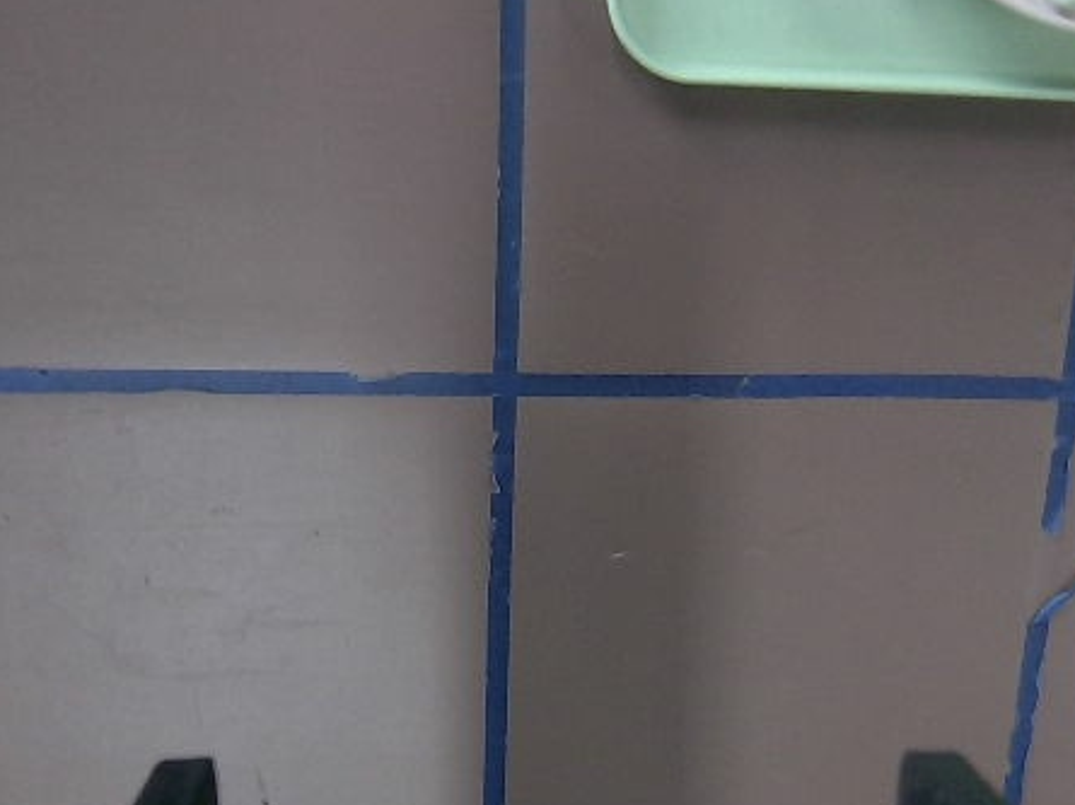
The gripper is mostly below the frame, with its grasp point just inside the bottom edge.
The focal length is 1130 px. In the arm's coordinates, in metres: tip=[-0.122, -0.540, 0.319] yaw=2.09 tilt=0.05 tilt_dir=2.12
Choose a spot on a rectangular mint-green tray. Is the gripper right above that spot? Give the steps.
Rectangular mint-green tray: at (795, 10)
Spot straight below the gripper: (478, 447)
Offset right in the image ~ 0.124 m
Offset up in the image ~ 0.167 m
Image right, in the arm's axes = (cos(yaw), sin(yaw)) = (cos(2.09), sin(2.09)) = (-0.496, 0.868)
Image up, in the arm's axes = (-sin(yaw), cos(yaw)) = (-0.868, -0.496)
Move = offset right * image right + offset up * image up = 0.124 * (-0.496, 0.868) + 0.167 * (-0.868, -0.496) = (-0.206, 0.025) m
Target = tip + move = (-0.122, -0.540) + (-0.206, 0.025) = (-0.328, -0.515) m
Length of the move = sqrt((-0.206)**2 + 0.025**2) = 0.208 m
Lined up (within 0.02 m)? 0.208 >= 0.02, so no
